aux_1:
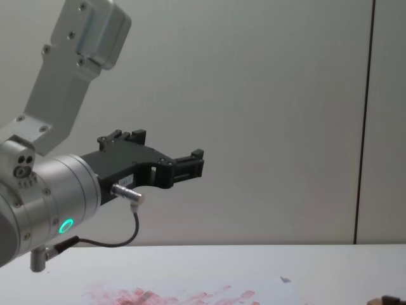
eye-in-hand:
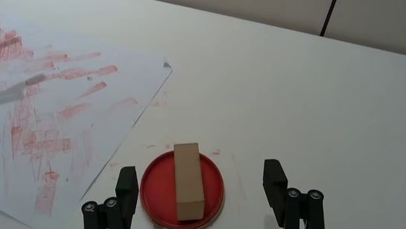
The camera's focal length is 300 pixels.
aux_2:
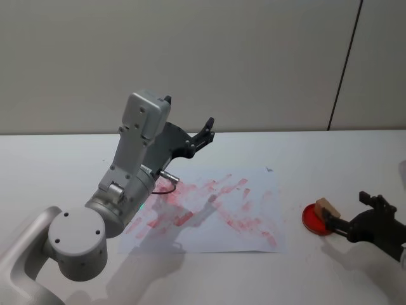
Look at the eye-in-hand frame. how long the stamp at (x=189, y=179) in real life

roughly 6 cm

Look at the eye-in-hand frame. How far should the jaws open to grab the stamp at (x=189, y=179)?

roughly 2 cm

